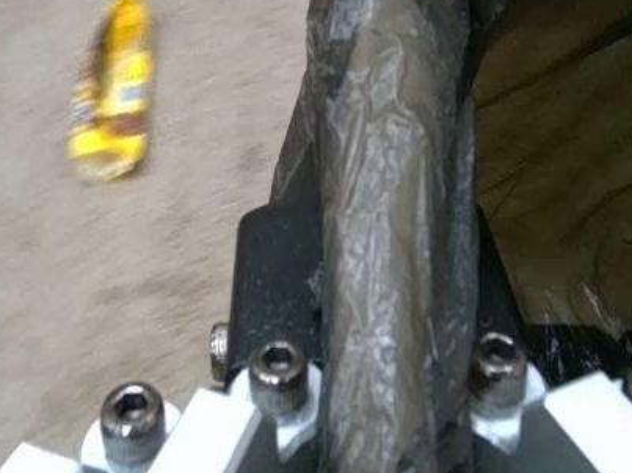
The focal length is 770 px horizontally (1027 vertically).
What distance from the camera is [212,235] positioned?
0.638 m

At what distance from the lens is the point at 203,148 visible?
69.2 cm

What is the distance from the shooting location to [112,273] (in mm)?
622

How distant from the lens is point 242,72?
2.446 ft

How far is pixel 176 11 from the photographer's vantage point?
2.643 feet

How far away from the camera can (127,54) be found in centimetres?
75.1

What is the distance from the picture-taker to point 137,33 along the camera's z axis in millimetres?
768

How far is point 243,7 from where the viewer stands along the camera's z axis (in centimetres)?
80.2

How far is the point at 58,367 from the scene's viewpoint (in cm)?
57.8
